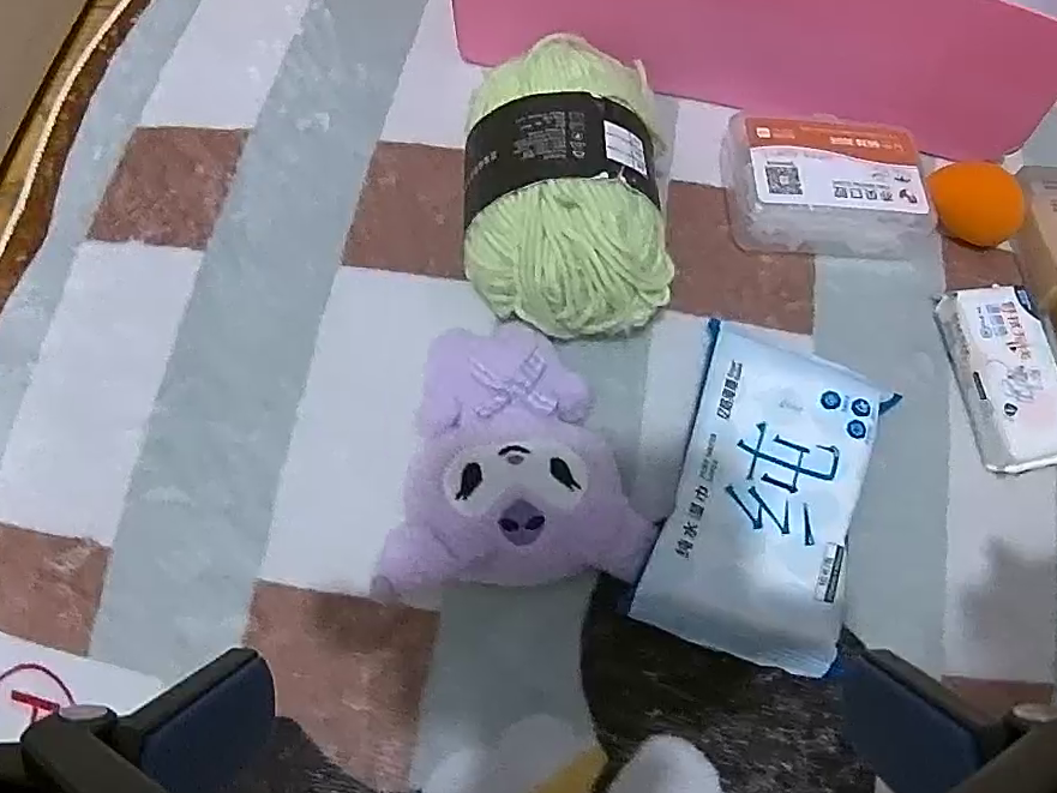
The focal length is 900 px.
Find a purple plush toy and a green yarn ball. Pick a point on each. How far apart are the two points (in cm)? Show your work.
Purple plush toy: at (508, 479), depth ≈ 29.9 cm
Green yarn ball: at (568, 215), depth ≈ 30.2 cm
Difference in the image plane ≈ 9.3 cm
Depth difference = 30.2 − 29.9 = 0.3 cm
Distance = √(difference in the image plane² + depth difference²) = √(9.3² + 0.3²) = 9.3 cm
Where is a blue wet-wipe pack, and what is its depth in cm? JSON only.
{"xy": [772, 503], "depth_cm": 32.0}
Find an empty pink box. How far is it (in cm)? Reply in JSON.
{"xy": [736, 11], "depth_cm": 34.1}
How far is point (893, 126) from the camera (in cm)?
36.7
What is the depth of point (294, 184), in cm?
38.0
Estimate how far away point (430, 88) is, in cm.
40.1
